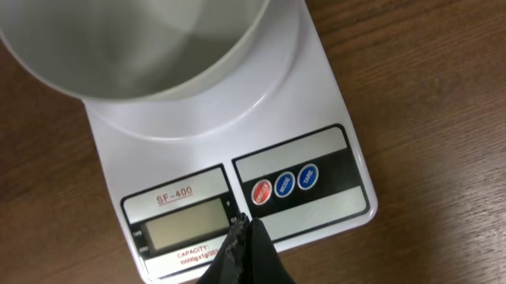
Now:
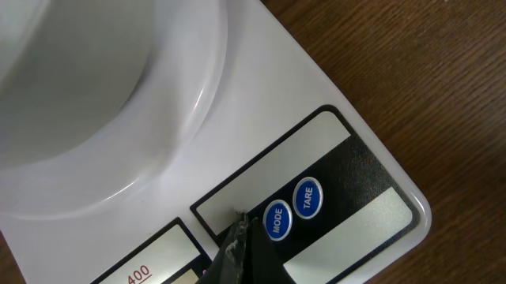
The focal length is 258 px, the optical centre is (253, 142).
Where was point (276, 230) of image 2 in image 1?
[281, 190]
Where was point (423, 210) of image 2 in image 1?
[372, 205]
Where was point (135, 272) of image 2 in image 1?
[182, 189]
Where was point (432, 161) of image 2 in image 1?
[389, 180]
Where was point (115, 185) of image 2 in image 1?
[189, 130]
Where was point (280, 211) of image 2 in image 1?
[288, 179]
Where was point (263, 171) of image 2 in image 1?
[286, 152]
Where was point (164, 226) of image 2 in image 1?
[210, 166]
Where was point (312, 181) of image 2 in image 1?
[314, 167]
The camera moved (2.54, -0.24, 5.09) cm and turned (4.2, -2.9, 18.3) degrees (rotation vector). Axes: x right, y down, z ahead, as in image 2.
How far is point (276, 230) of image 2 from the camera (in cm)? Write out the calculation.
Same point in image 1: (281, 190)
Lens distortion: small
With the camera's turn undone = (281, 190) rotated by (-4.2, 2.9, -18.3) degrees = (312, 196)
Disparity in x = 312 - 276 = 36 px
Pixels from centre = 312 - 253 = 59 px
Depth = (focal length · move right - pixels from centre · move ahead) / disparity = (258 · 2.54 - 59 · 5.09) / 36 = (655.32 - 300.31) / 36 = 355.01 / 36 = 9.9 cm
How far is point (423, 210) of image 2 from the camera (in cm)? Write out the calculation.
Same point in image 1: (372, 205)
Lens distortion: small
With the camera's turn undone = (372, 205) rotated by (-4.2, 2.9, -18.3) degrees = (408, 182)
Disparity in y = 182 - 210 = -28 px
Pixels from centre = 182 - 142 = 40 px
Depth = (focal length · move down - pixels from centre · move ahead) / disparity = (258 · (-0.24) - 40 · 5.09) / (-28) = (-61.92 - 203.6) / (-28) = -265.52 / (-28) = 9.5 cm
